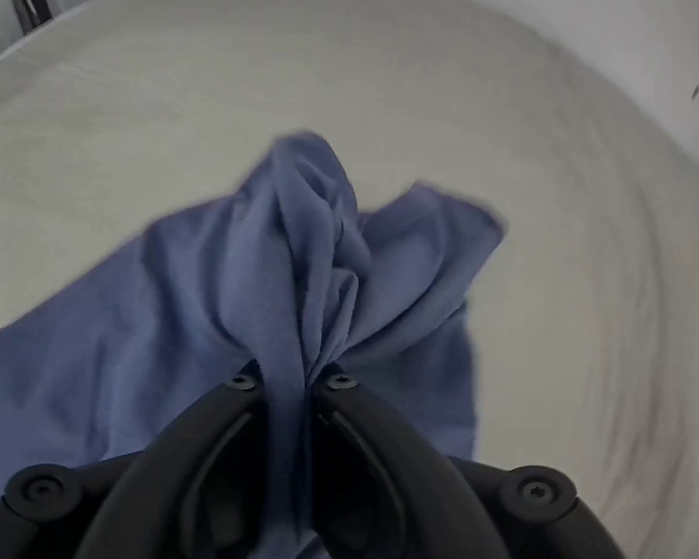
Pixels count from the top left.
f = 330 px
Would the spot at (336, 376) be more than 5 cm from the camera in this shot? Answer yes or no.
yes

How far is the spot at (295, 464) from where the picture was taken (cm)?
9.2 cm, roughly.

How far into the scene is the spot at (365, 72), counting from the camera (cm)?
Somewhere near 29.7 cm.

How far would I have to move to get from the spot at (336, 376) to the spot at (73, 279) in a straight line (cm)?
The distance is about 17.3 cm.

